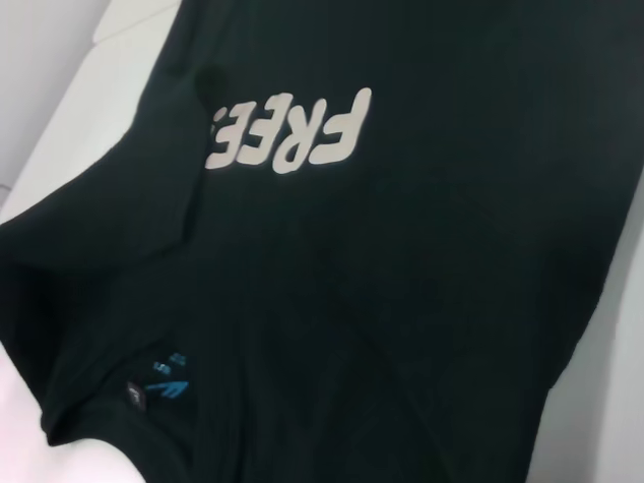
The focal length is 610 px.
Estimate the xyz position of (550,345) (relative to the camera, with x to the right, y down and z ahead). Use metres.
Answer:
(0.082, 0.037, 0.221)

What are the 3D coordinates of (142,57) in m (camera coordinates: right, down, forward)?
(-0.191, -0.196, 0.665)

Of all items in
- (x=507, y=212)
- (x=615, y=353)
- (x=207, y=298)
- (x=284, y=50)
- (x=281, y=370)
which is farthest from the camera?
(x=284, y=50)

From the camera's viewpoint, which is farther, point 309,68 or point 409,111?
point 309,68

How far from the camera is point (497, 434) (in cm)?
22.0

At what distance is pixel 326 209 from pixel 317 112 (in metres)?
0.080

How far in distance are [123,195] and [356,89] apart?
226 millimetres

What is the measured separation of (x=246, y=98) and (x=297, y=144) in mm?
94

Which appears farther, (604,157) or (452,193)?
(452,193)

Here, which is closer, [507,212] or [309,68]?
[507,212]

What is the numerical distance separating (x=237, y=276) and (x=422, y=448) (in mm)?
164

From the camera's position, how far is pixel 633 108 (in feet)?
0.764

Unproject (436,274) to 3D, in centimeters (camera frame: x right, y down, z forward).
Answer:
(4.9, 1.4, 26.3)

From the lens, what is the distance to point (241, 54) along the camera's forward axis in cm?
49.0

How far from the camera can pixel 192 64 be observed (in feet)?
1.774

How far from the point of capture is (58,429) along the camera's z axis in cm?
41.3

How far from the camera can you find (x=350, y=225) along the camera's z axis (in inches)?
12.32

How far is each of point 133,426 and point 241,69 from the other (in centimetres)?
27.1

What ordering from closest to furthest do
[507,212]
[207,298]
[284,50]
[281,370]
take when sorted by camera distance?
[507,212] → [281,370] → [207,298] → [284,50]

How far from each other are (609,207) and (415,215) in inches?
3.37

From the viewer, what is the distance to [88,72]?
30.69 inches

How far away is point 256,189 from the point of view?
390 millimetres

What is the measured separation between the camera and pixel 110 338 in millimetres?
427
